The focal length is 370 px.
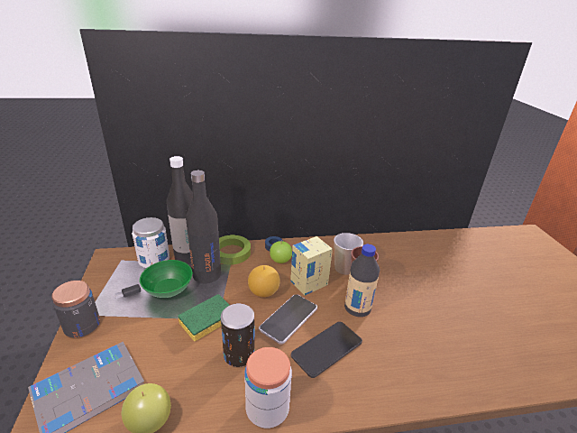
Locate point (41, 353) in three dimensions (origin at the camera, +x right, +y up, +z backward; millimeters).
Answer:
(-1028, -567, -1557)

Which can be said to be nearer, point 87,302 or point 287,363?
point 287,363

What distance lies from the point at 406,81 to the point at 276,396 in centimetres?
111.5

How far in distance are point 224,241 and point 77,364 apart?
1.607 feet

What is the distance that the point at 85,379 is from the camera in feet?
2.349

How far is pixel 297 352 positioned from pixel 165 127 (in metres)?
0.862

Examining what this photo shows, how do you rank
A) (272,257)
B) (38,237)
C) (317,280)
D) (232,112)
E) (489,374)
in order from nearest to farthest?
(489,374)
(317,280)
(272,257)
(232,112)
(38,237)

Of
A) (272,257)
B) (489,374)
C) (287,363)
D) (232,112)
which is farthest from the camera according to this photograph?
(232,112)

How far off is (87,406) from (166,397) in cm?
15.1

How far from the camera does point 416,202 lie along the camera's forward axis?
158.6 cm

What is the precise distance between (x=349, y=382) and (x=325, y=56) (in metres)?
0.972

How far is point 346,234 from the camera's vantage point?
3.439ft

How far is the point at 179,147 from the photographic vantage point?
130.3 cm

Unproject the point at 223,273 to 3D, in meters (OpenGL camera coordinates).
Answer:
(-0.178, -0.156, -1.022)

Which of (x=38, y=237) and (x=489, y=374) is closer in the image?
(x=489, y=374)

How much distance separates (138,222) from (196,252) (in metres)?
0.199

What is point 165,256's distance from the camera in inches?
40.58

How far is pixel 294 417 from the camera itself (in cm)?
69.0

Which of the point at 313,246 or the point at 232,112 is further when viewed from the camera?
the point at 232,112

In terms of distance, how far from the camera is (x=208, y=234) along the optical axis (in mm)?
912

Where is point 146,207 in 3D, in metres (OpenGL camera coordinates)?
(-0.532, 0.032, -1.404)

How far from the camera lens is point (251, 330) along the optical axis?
0.740m

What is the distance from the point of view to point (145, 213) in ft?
4.643
